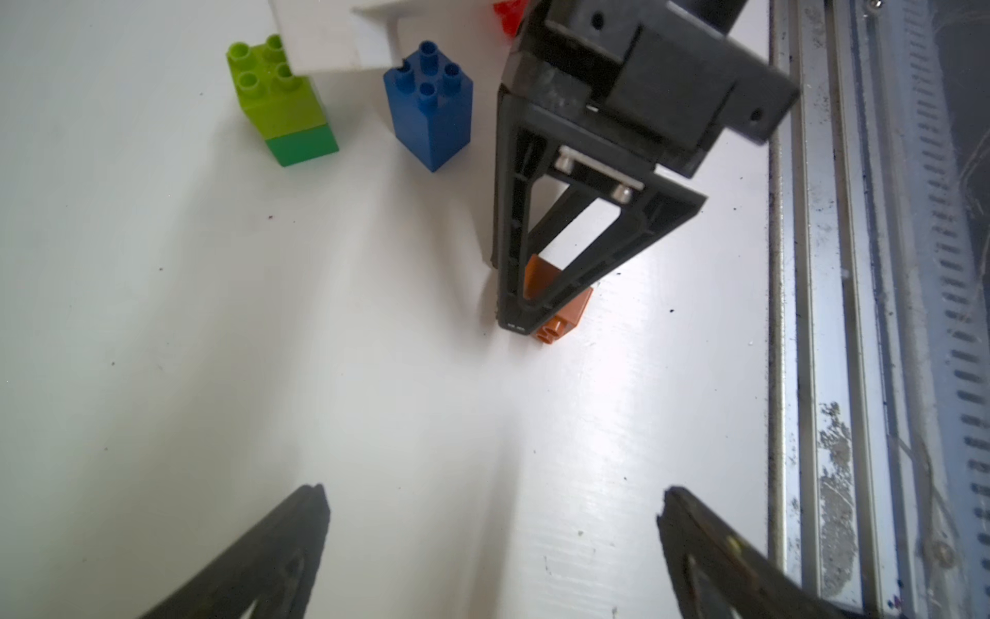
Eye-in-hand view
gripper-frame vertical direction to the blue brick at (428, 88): Up
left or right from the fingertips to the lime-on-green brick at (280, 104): Left
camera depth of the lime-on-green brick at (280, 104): 6.2 inches
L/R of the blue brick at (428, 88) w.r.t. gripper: Left
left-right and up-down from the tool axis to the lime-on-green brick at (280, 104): 3.8 inches to the left, 3.7 inches up
